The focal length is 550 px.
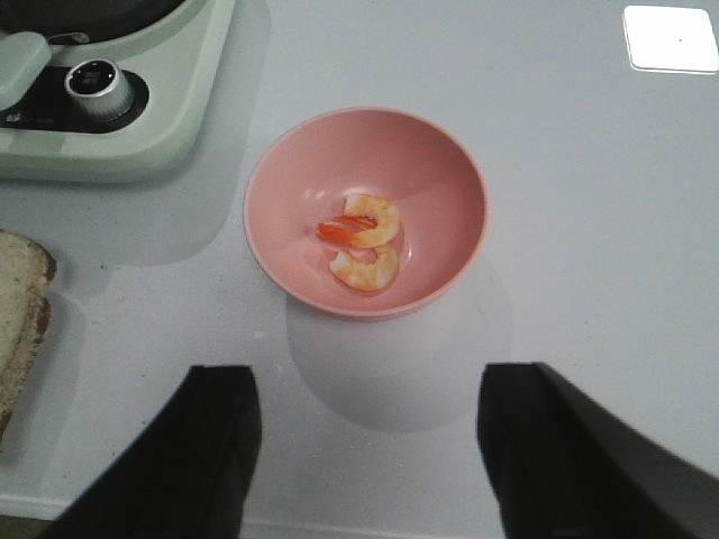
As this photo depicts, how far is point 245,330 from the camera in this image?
33.5cm

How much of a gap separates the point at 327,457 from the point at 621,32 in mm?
387

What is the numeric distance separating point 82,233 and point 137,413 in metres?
0.13

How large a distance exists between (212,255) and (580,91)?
28.9 cm

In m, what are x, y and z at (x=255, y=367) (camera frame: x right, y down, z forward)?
(-0.059, 0.065, 0.324)

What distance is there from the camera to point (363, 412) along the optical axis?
31.0 cm

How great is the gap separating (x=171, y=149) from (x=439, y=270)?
0.585ft

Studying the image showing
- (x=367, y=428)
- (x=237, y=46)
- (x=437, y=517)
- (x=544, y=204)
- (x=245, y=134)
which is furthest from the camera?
(x=237, y=46)

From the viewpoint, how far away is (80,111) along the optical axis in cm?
33.5

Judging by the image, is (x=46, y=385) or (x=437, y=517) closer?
(x=437, y=517)

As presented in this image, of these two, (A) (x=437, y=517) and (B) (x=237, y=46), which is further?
(B) (x=237, y=46)

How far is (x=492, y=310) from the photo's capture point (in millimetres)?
334

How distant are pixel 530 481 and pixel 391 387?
237 mm

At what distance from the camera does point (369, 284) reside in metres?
0.33

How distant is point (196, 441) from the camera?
0.09m

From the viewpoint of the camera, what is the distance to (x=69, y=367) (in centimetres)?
32.9

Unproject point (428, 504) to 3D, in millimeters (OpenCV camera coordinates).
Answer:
(37, 128, 287)

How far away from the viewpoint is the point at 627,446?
80 mm

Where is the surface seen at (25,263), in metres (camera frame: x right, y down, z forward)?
(-0.189, 0.004, 0.319)

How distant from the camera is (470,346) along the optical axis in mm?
325

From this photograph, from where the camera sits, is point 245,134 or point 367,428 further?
point 245,134

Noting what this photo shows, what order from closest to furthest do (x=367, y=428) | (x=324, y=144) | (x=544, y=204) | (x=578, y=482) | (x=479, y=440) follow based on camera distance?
(x=578, y=482), (x=479, y=440), (x=367, y=428), (x=324, y=144), (x=544, y=204)

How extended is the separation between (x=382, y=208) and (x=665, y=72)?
248mm
